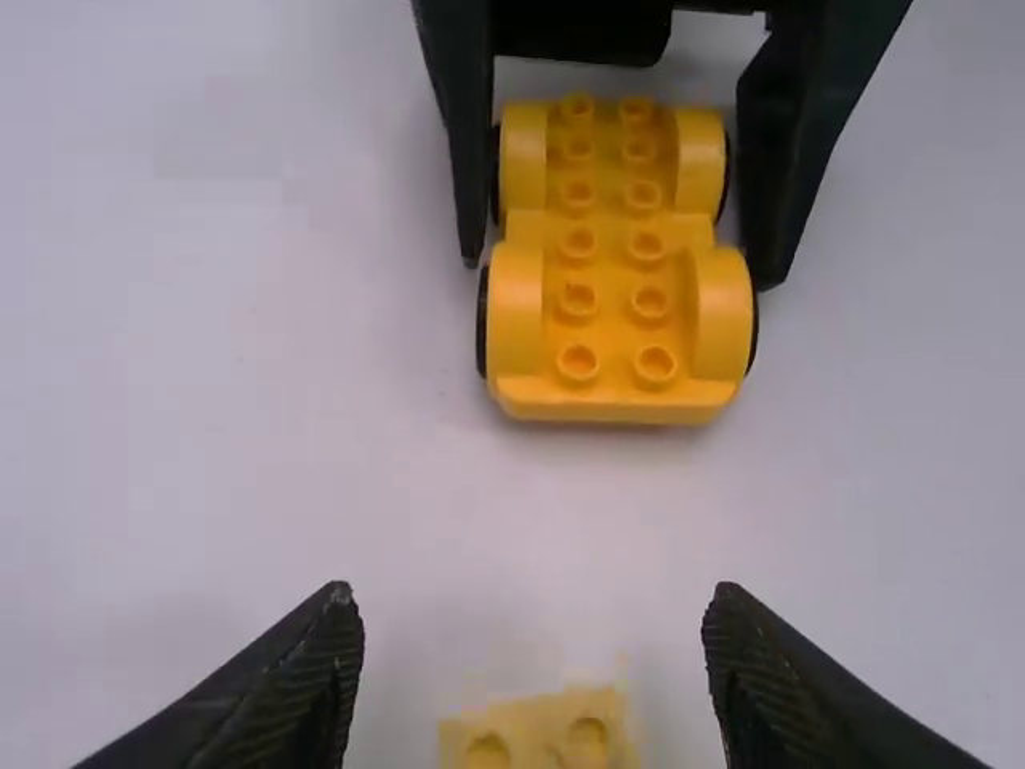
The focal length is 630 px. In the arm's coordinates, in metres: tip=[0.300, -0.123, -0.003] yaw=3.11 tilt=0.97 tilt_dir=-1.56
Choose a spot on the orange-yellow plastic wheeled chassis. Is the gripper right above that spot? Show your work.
Orange-yellow plastic wheeled chassis: at (609, 273)
Going straight down, the gripper lands at: (541, 648)
Offset right in the picture: about 0.019 m
Offset up in the picture: about 0.076 m
Picture right, in the arm's axes = (cos(yaw), sin(yaw)) = (cos(3.11), sin(3.11)) = (-1.000, 0.032)
Picture up, in the arm's axes = (-sin(yaw), cos(yaw)) = (-0.032, -1.000)
Move = offset right * picture right + offset up * picture up = 0.019 * (-1.000, 0.032) + 0.076 * (-0.032, -1.000) = (-0.021, -0.075) m
New position = tip + move = (0.300, -0.123) + (-0.021, -0.075) = (0.279, -0.198) m
Distance to move = sqrt((-0.021)^2 + (-0.075)^2) = 0.078 m
Lined up (within 0.02 m)? 0.078 >= 0.02, so no
